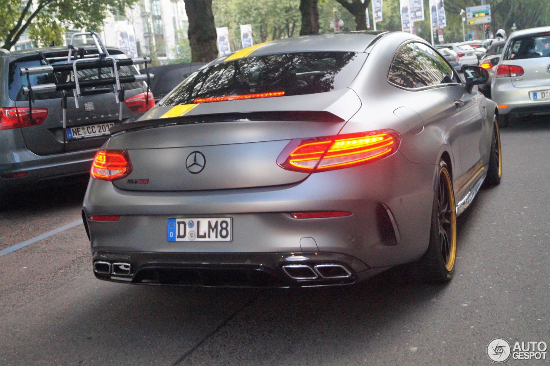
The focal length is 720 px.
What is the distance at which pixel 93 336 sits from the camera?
3.90 m

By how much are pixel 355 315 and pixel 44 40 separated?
79.6ft

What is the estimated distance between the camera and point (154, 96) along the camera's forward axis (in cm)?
1151

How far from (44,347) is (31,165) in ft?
13.1

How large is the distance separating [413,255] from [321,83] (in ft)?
3.47

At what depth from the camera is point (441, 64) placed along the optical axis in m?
5.66

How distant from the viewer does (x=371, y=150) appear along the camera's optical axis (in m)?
3.49

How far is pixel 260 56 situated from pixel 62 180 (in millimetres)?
3833

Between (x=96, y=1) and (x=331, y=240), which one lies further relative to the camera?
(x=96, y=1)

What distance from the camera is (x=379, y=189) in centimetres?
346

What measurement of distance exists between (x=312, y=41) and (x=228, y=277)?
74.3 inches

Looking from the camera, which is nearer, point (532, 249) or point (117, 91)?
point (532, 249)

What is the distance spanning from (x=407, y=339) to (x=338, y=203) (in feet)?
2.51

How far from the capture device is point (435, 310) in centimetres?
389

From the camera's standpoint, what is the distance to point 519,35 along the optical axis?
11.7 meters

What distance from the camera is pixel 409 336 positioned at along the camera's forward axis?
11.7 ft

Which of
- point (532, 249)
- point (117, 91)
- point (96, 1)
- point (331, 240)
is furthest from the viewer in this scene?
point (96, 1)

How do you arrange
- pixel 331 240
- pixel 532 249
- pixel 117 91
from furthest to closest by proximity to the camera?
pixel 117 91
pixel 532 249
pixel 331 240

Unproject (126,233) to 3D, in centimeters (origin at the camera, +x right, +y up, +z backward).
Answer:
(-76, -26, -372)

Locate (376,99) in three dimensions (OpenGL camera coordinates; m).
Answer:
(0.55, 0.45, -3.89)

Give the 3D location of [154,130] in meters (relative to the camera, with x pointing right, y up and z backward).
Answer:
(-0.63, 0.27, -3.77)

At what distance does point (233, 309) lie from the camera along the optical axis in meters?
4.17
